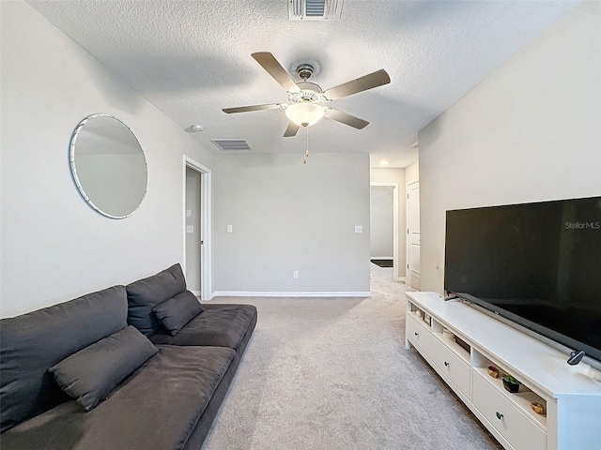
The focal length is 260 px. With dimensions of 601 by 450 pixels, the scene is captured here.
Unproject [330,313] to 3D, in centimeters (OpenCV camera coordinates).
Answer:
(42, 125, 366)

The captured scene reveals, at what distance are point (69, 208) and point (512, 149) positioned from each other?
3118mm

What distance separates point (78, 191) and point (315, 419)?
7.14ft

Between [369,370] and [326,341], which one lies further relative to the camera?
[326,341]

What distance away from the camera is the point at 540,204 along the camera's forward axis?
1524 mm

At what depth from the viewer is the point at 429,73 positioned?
2119mm

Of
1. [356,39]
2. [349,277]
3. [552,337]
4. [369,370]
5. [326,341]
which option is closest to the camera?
[552,337]

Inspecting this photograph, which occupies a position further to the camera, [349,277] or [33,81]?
[349,277]

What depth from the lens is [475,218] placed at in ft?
6.91

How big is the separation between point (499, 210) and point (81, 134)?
9.69 ft

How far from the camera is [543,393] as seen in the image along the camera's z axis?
3.68 feet

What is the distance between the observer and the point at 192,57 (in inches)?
75.5

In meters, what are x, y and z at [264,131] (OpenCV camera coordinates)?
(-0.48, -1.23, 3.44)

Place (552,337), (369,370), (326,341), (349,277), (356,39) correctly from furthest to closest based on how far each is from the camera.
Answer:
(349,277) > (326,341) > (369,370) > (356,39) > (552,337)

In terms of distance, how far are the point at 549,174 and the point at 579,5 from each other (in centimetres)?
93

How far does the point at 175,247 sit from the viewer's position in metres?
3.11

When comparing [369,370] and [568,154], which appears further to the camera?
[369,370]

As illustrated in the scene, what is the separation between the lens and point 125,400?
126cm

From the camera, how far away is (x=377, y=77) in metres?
1.58

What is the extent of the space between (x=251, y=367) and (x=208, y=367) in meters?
0.78

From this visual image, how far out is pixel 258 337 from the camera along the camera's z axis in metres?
2.87

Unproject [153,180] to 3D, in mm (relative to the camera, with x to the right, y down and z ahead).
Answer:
(-1503, -456, 2668)

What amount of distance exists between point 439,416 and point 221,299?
347 centimetres
